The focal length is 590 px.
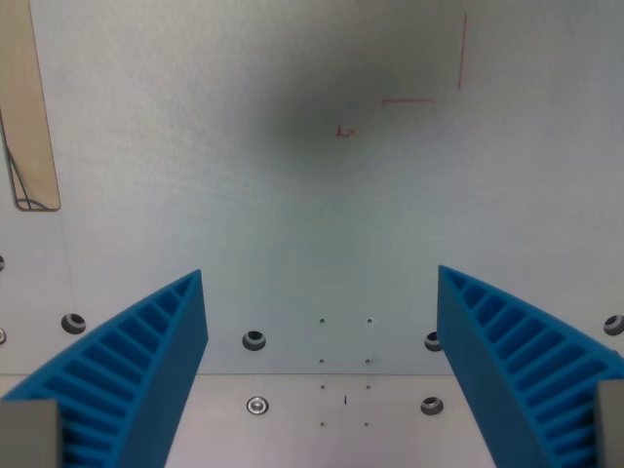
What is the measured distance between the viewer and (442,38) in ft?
1.227

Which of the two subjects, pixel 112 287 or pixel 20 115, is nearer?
pixel 20 115

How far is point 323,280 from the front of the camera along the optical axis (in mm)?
443

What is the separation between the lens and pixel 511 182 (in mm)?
414

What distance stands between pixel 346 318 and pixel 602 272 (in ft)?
0.637

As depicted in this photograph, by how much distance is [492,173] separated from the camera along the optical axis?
1.349ft

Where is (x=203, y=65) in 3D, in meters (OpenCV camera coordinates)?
(-0.072, -0.112, 0.379)

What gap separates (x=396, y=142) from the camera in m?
0.401

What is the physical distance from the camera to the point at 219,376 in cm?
47.6

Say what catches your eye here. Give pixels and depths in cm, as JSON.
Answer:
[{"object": "beige strip", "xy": [29, 107], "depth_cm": 38.9}, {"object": "pale grey metal tabletop", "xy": [292, 195], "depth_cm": 41.6}]

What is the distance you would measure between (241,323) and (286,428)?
0.344 feet

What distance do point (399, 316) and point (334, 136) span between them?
0.493 feet

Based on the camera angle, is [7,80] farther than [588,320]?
No

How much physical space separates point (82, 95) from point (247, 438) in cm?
29.8

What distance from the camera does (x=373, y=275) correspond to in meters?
0.442

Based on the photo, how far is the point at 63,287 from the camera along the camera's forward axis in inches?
17.47

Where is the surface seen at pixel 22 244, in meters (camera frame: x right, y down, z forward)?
(-0.211, 0.003, 0.430)

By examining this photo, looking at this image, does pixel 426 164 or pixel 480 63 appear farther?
pixel 426 164
